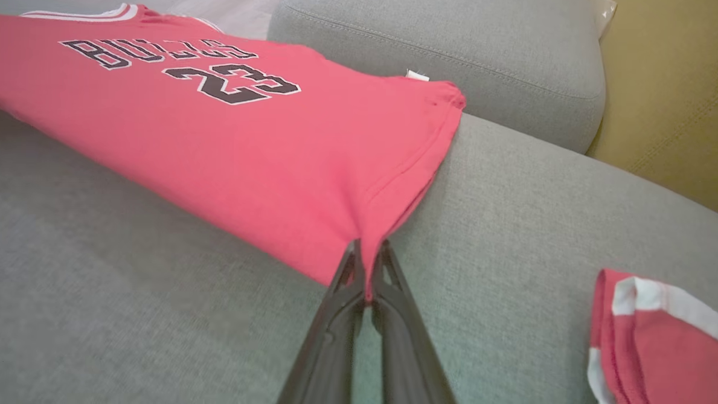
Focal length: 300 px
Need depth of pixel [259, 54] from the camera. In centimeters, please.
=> 29.6 cm
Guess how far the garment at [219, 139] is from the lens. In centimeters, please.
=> 17.5 cm
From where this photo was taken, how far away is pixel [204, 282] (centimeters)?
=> 15.8 cm
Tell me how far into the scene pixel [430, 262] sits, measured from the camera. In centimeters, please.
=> 18.0 cm
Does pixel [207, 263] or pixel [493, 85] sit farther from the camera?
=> pixel [493, 85]
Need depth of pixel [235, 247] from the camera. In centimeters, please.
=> 17.1 cm
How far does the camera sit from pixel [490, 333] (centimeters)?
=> 15.9 cm
